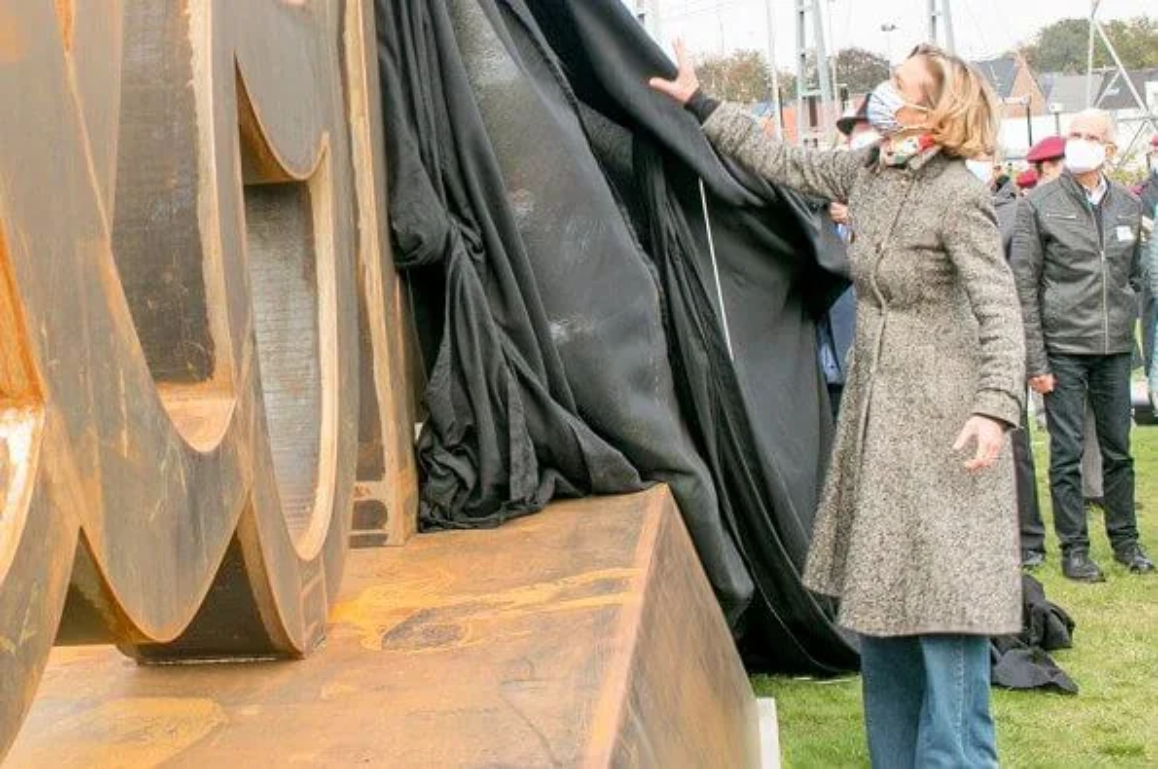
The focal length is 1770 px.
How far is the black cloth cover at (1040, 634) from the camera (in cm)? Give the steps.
Edges: (1029, 573), (1029, 691)
Real span ~ 35.8 cm
Apparent span = 691 - 573 = 118 px
Distance from the camera = focal length * real span / apparent span = 1770 * 35.8 / 118 = 537.0 cm
